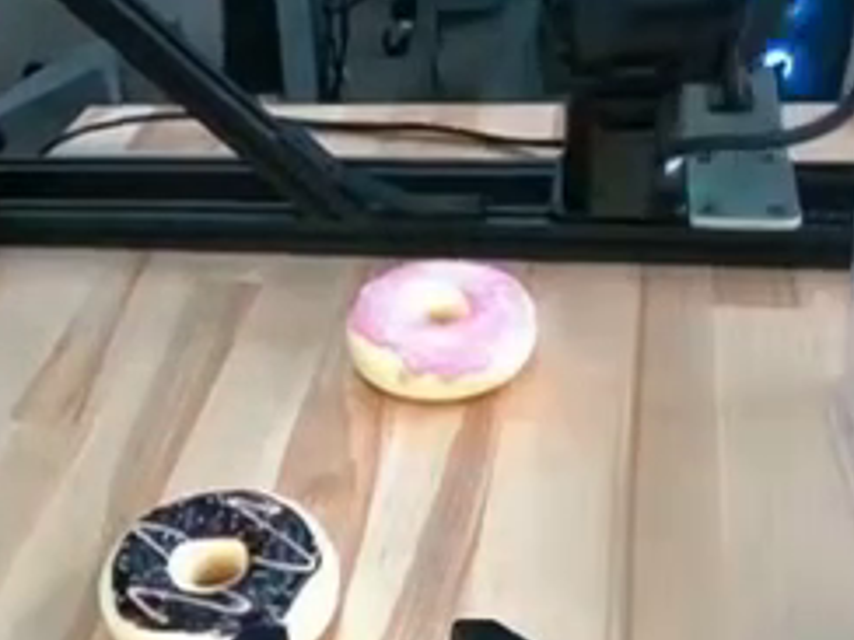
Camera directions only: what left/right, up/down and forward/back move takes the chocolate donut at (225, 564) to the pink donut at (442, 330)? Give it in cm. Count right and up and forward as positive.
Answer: [8.9, 9.5, 9.3]
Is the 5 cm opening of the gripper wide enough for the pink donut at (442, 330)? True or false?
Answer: False.
